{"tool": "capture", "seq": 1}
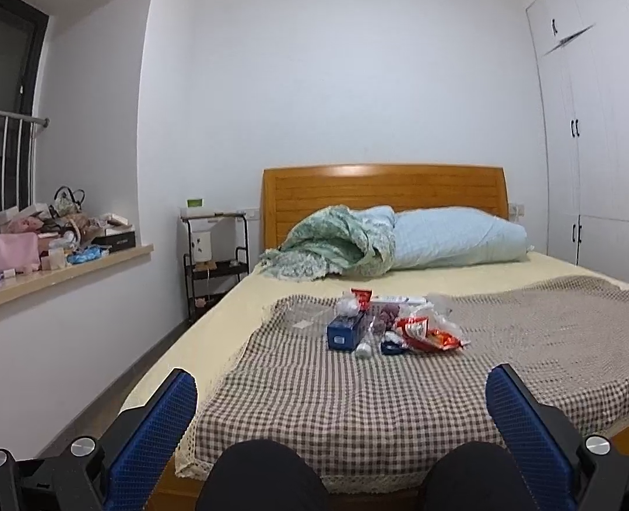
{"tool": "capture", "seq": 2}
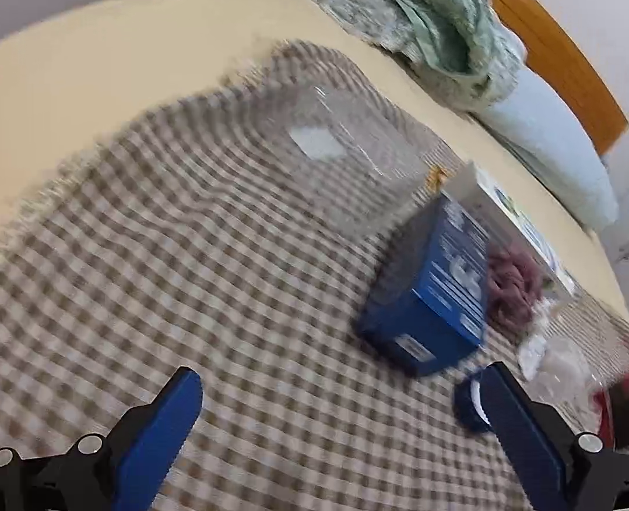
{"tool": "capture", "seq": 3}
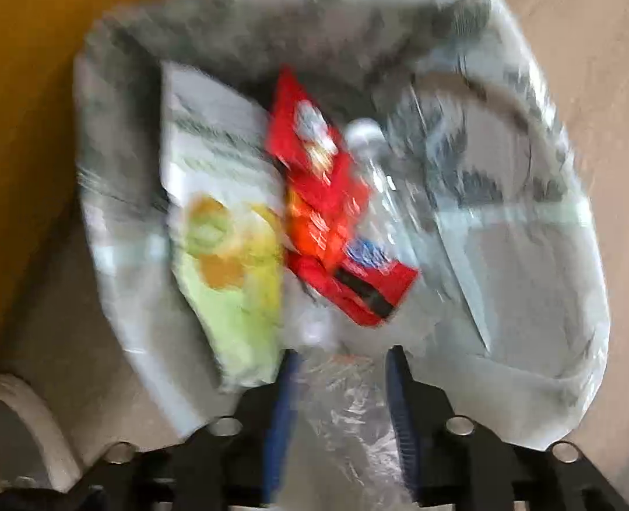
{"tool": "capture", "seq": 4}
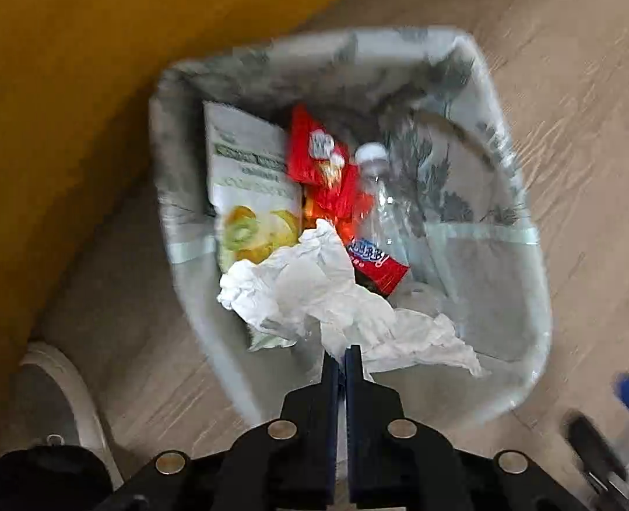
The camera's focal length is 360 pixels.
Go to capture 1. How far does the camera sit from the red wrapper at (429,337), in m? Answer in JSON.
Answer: {"answer_m": 0.71}
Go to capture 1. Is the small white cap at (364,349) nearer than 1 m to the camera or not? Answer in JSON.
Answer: {"answer": true}
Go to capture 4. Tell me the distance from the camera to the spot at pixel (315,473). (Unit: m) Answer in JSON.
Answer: {"answer_m": 0.07}
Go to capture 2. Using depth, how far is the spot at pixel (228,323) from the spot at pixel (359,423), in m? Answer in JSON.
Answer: {"answer_m": 0.09}
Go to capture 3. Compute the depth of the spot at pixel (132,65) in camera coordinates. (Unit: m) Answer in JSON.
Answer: {"answer_m": 0.14}
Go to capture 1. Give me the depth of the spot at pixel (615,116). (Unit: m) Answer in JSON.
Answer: {"answer_m": 1.44}
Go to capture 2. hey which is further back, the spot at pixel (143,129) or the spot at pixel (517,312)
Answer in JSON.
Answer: {"answer": "spot at pixel (517,312)"}
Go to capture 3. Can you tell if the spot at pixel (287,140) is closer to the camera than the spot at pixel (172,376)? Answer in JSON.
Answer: {"answer": false}
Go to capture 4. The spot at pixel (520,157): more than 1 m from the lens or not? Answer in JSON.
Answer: {"answer": false}
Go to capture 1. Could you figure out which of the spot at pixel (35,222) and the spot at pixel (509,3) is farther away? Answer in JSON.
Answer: {"answer": "spot at pixel (509,3)"}
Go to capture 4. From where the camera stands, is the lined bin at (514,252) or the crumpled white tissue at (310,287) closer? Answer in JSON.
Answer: {"answer": "crumpled white tissue"}
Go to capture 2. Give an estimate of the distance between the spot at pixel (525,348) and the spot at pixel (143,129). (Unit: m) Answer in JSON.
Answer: {"answer_m": 0.37}
